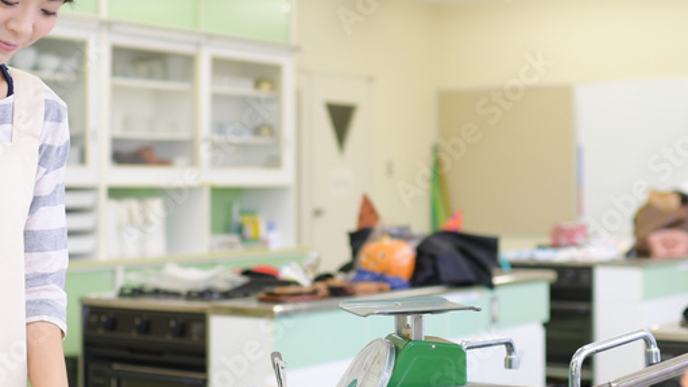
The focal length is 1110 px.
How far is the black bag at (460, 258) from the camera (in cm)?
423.4
